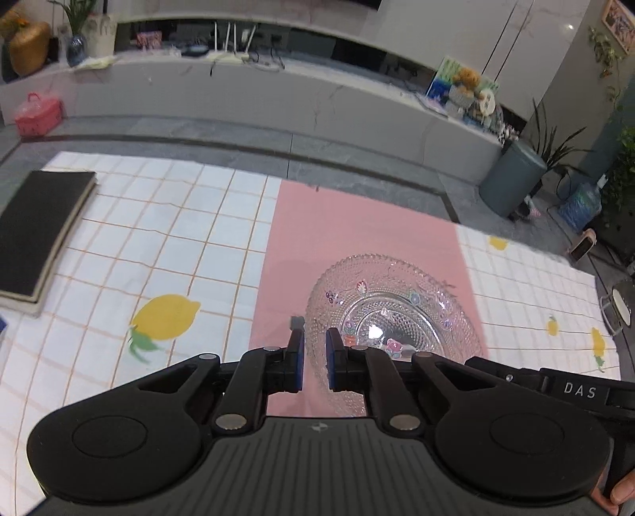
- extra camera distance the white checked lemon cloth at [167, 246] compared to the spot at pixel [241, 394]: 24 cm.
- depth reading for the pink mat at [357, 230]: 40 cm.
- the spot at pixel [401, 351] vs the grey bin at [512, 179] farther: The grey bin at [512, 179].
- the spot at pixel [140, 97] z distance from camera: 107 cm.
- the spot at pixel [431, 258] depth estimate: 40 cm.
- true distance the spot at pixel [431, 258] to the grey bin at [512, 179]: 129 cm.
